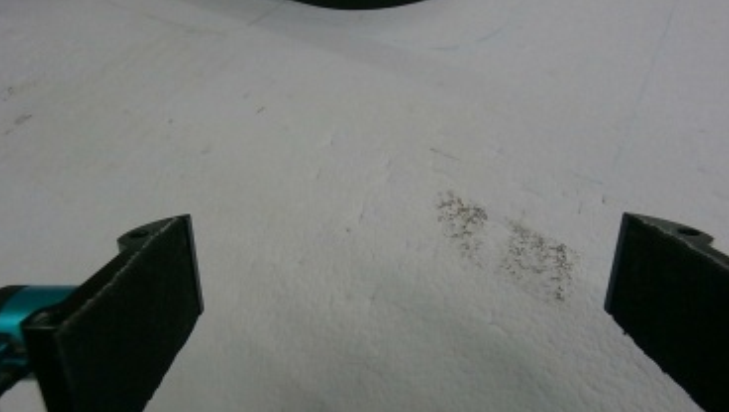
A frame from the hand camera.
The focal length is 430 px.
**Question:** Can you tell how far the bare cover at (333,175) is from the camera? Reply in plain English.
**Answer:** Somewhere near 0.174 meters.

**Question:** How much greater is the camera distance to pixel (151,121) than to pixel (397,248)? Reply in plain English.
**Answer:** 0.055 meters, approximately.

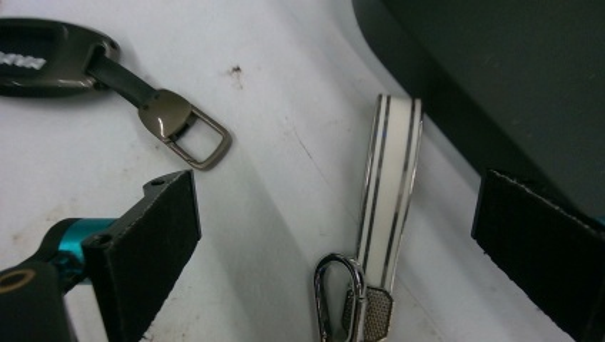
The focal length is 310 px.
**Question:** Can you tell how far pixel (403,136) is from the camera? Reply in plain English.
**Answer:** Somewhere near 0.110 meters.

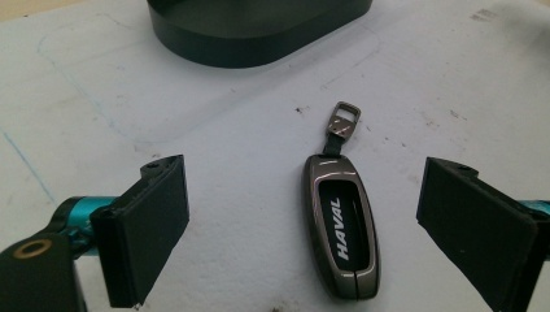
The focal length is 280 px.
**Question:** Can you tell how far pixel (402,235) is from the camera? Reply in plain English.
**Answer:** Somewhere near 0.177 meters.

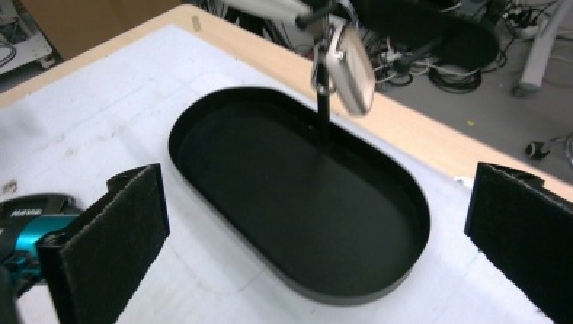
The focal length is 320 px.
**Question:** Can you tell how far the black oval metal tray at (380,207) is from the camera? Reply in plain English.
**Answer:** Somewhere near 0.307 meters.

